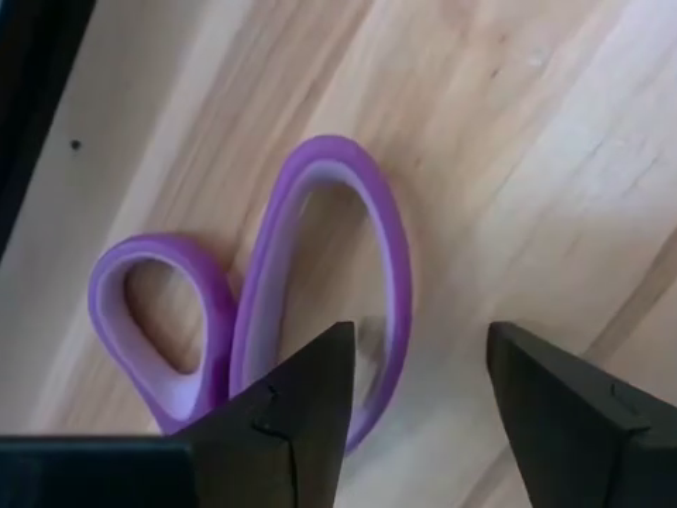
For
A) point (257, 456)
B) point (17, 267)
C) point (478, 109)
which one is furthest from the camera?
point (17, 267)

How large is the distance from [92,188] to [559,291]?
99 millimetres

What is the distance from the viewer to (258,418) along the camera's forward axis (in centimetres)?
6.3

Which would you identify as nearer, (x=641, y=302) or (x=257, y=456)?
(x=257, y=456)

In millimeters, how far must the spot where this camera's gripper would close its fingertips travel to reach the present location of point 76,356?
84

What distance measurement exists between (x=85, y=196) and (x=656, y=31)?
11.5 cm

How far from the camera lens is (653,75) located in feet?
0.245

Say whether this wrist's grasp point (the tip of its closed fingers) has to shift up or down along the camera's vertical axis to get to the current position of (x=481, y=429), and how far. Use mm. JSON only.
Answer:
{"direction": "down", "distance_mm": 19}

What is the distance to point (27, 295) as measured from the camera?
0.112 m

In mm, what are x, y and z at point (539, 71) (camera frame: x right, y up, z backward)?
(36, 33, -78)

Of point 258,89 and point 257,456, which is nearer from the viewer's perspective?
point 257,456

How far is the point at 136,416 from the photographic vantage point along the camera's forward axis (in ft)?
0.382

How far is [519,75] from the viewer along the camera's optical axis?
79 millimetres

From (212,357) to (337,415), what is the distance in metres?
0.035

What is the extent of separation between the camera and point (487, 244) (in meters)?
0.088

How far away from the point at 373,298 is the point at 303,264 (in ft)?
0.057

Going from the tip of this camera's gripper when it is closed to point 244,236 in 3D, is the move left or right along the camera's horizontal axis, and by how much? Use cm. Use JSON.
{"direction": "left", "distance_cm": 4.1}

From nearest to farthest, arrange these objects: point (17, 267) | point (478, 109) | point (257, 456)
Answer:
1. point (257, 456)
2. point (478, 109)
3. point (17, 267)

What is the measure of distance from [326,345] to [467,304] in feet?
0.098

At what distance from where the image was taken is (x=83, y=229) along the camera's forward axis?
0.105 meters

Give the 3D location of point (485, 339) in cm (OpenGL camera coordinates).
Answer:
(3.1, -1.8, -9.4)

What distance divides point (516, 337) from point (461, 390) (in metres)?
0.018

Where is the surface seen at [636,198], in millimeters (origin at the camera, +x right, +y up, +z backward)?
(56, 11, -81)

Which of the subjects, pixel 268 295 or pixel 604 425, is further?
pixel 268 295

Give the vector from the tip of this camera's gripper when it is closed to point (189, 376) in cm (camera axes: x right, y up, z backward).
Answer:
(-5.6, -0.9, -0.3)

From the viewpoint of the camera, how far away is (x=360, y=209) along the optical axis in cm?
9.7

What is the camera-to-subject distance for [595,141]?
7.9 cm
